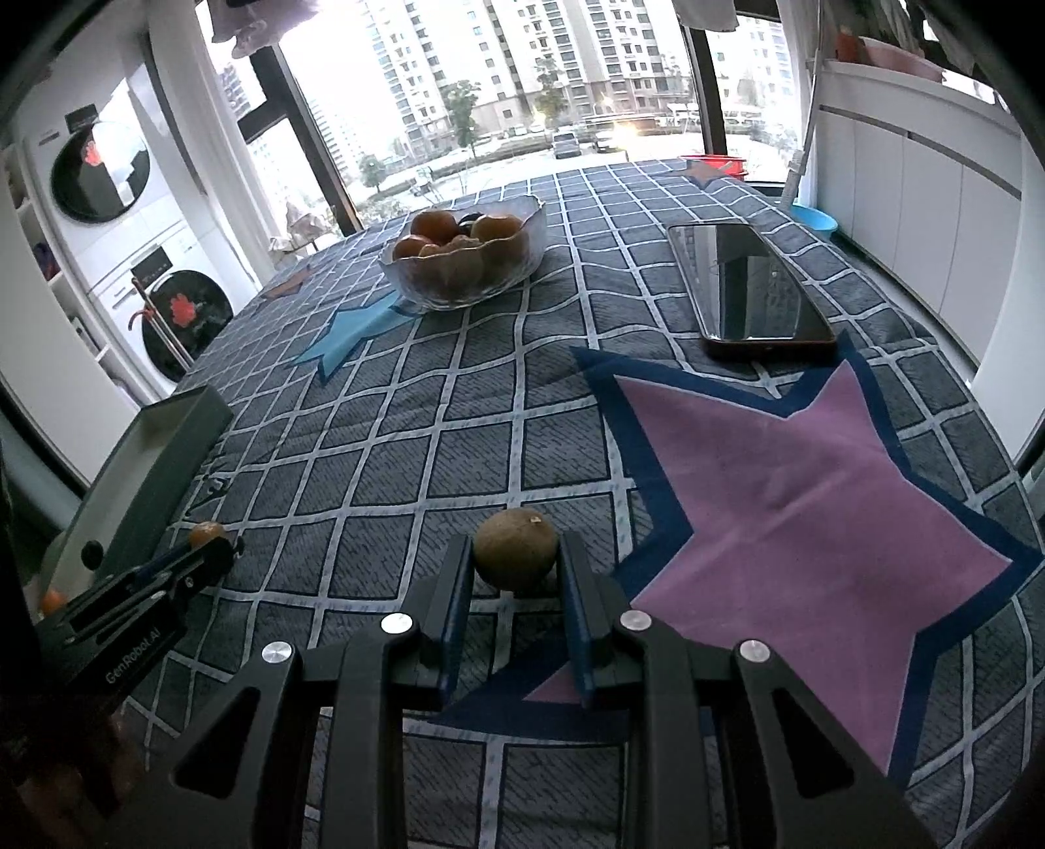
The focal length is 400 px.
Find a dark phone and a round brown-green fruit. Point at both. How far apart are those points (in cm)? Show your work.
Dark phone: at (752, 307), depth: about 17.4 cm
Round brown-green fruit: at (516, 543), depth: about 10.5 cm
Difference in the image plane: about 15.9 cm
Depth difference = 17.4 - 10.5 = 6.9 cm
Straight-line distance = sqrt(difference in the image plane^2 + depth difference^2) = sqrt(15.9^2 + 6.9^2) = 17.3 cm
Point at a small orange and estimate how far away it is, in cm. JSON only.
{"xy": [437, 225], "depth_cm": 26.9}
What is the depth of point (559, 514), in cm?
13.9
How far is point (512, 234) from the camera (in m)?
0.23
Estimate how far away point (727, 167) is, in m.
1.06
